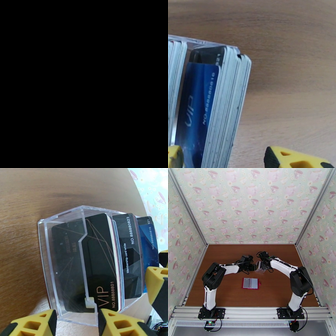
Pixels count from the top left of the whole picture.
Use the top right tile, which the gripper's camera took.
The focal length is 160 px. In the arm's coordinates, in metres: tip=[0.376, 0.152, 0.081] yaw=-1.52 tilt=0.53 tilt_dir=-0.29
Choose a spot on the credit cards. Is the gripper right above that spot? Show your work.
Credit cards: pixel (198, 106)
Spot straight below the gripper: (234, 148)
Error right in the picture: about -0.020 m
Error up in the picture: about 0.026 m
Picture right, in the arm's axes = (cos(yaw), sin(yaw)) = (cos(-1.52), sin(-1.52)) = (0.051, -0.999)
Picture up, in the arm's axes = (-sin(yaw), cos(yaw)) = (0.999, 0.051)
Move = error right * picture right + error up * picture up = -0.020 * (0.051, -0.999) + 0.026 * (0.999, 0.051) = (0.025, 0.021) m
Target = tip + move = (0.376, 0.152) + (0.025, 0.021) = (0.401, 0.173) m
Distance to move = sqrt(0.025^2 + 0.021^2) = 0.033 m
Lined up (within 0.02 m)? 0.033 >= 0.02, so no
